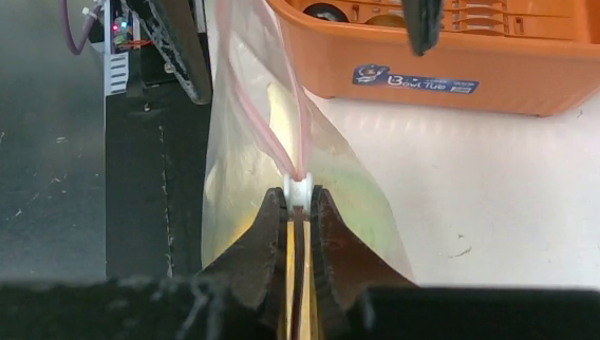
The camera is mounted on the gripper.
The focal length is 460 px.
Operator: In this picture, how far from the camera is the surface at column 523, row 129 (centimeters)? Number only.
Robot: 51.0
Operator: Report the depth value at the surface at column 594, row 73. Report lengths in centimeters. Number only.
Robot: 39.1
Operator: What is the depth value of the surface at column 111, row 17 (centimeters)? Number only.
Robot: 57.5
